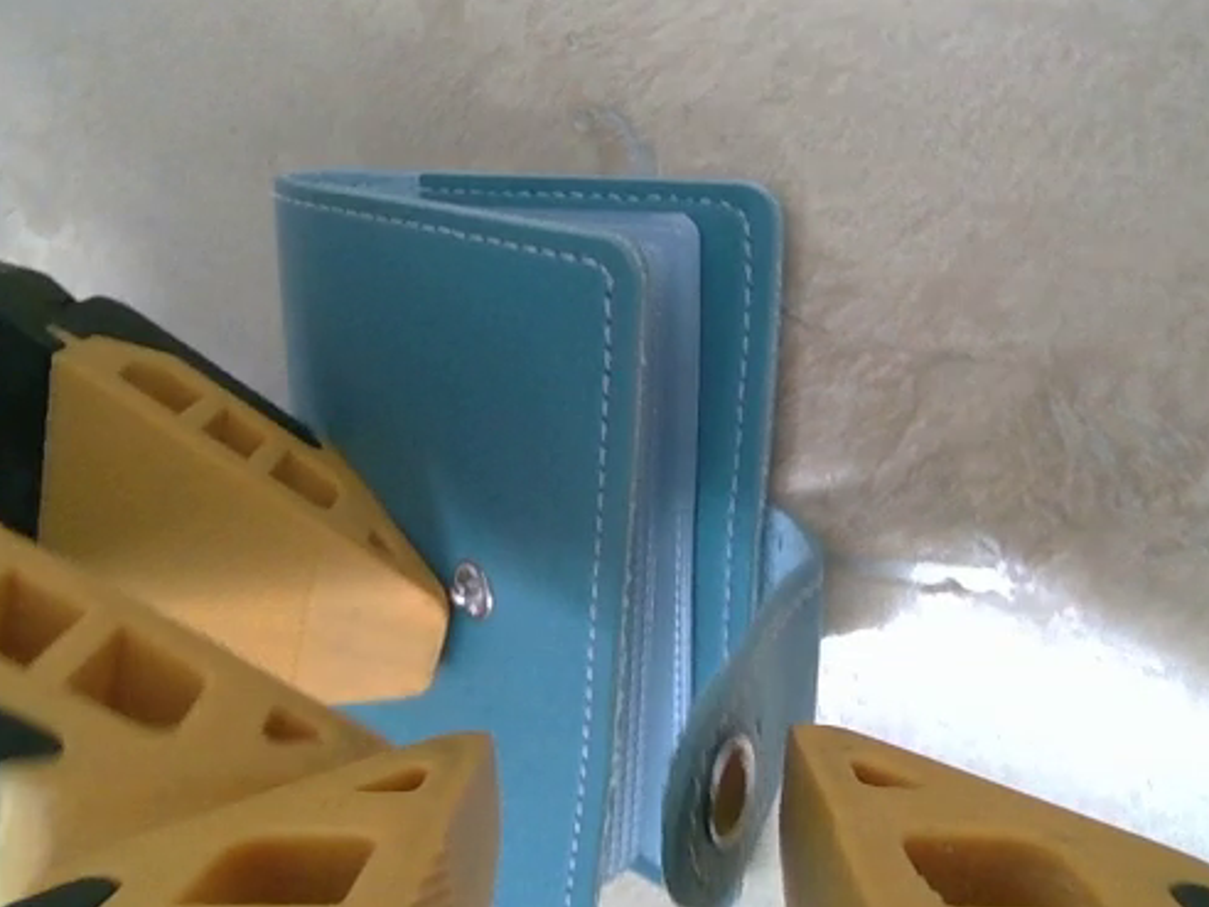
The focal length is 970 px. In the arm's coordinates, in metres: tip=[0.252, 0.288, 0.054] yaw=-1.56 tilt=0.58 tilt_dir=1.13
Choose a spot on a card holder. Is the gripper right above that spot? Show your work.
Card holder: pixel (534, 357)
Going straight down, the gripper lands at: (778, 643)
Error right in the image ≈ -0.028 m
Error up in the image ≈ 0.035 m
Image right, in the arm's axes = (cos(yaw), sin(yaw)) = (cos(-1.56), sin(-1.56)) = (0.011, -1.000)
Image up, in the arm's axes = (-sin(yaw), cos(yaw)) = (1.000, 0.011)
Move = error right * image right + error up * image up = -0.028 * (0.011, -1.000) + 0.035 * (1.000, 0.011) = (0.035, 0.028) m
Goal = tip + move = (0.252, 0.288) + (0.035, 0.028) = (0.287, 0.316) m
Length of the move = sqrt(0.035^2 + 0.028^2) = 0.045 m
Lined up (within 0.02 m)? 0.045 >= 0.02, so no
